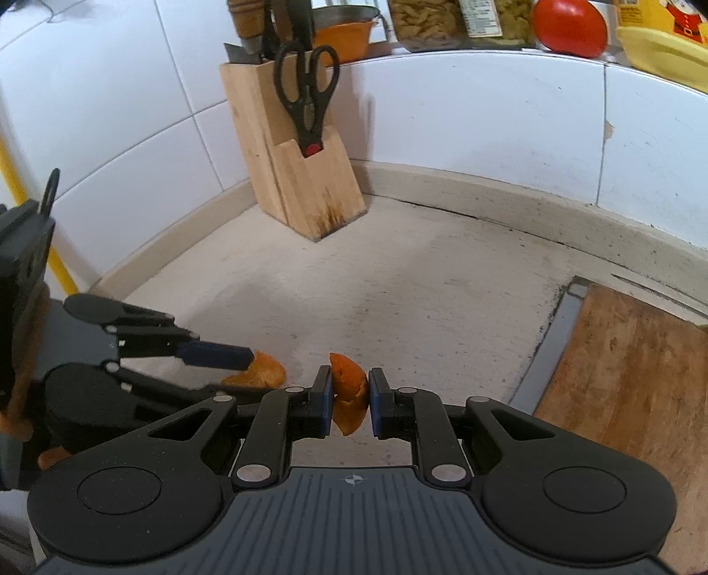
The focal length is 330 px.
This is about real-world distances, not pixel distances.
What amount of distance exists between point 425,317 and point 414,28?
286 mm

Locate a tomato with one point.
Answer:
(568, 26)

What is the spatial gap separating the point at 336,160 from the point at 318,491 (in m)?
0.328

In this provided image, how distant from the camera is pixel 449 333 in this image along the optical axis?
0.719 feet

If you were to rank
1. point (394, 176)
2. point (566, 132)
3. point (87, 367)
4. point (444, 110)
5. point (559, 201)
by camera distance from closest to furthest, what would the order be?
1. point (87, 367)
2. point (566, 132)
3. point (559, 201)
4. point (444, 110)
5. point (394, 176)

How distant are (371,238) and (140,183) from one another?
316 millimetres

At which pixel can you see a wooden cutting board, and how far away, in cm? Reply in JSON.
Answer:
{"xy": [628, 371], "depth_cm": 13.4}

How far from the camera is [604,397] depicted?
130mm

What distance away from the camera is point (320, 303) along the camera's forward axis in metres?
0.273

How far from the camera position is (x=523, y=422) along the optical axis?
0.240ft

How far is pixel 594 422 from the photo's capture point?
124 millimetres

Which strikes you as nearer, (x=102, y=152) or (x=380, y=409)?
(x=380, y=409)

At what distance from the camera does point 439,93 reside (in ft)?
0.859

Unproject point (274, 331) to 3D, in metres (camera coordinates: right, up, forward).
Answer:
(-0.064, -0.023, 0.261)

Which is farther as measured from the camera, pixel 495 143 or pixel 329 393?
pixel 495 143

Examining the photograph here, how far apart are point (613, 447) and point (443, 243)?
0.226 metres

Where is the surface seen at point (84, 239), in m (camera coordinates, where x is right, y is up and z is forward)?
(-0.351, 0.082, 0.320)

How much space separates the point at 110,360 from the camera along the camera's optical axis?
13.0 centimetres

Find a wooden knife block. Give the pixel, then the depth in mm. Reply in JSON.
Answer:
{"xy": [301, 176], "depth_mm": 310}

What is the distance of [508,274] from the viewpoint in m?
0.247
